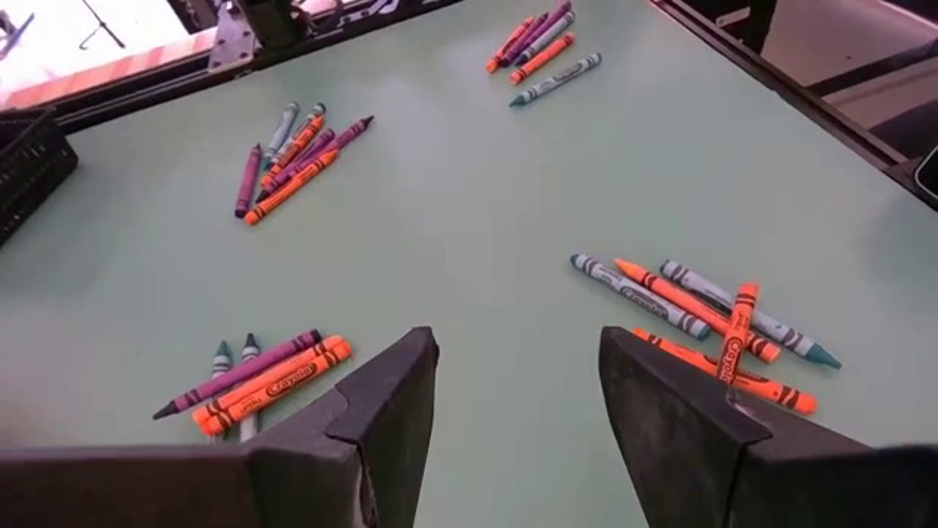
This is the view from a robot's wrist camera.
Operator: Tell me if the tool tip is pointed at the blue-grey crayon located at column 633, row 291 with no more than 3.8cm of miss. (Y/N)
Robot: N
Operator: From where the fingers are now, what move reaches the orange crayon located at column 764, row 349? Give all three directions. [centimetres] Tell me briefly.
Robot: Shift 13.0cm right, 6.0cm down and 10.4cm forward.
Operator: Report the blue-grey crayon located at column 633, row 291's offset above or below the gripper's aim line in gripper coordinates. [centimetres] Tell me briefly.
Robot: It's 4.6cm down in the gripper's frame.
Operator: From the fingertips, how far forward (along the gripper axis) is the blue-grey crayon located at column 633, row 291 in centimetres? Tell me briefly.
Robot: 14.4cm ahead.
